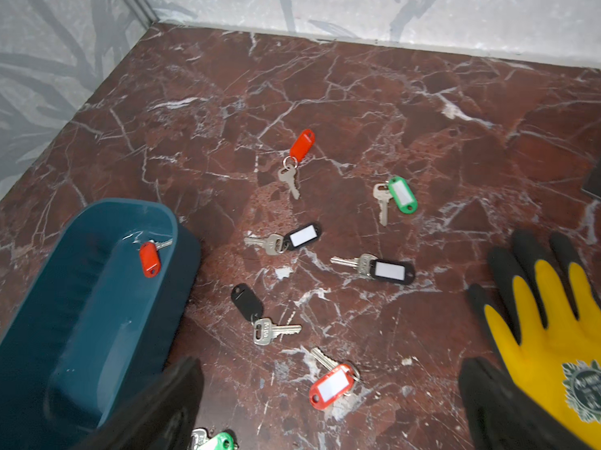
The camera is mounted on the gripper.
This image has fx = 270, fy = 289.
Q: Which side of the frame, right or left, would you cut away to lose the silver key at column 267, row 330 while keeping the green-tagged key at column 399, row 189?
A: Left.
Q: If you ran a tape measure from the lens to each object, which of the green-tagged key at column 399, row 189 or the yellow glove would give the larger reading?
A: The green-tagged key.
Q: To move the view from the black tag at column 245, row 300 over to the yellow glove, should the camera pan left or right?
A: Right.
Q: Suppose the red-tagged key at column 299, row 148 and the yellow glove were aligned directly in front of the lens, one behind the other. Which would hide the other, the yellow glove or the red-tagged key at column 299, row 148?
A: The yellow glove.
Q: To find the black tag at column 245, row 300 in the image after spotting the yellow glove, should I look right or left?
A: Left.
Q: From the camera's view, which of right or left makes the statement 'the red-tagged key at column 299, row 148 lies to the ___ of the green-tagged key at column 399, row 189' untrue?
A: Right.
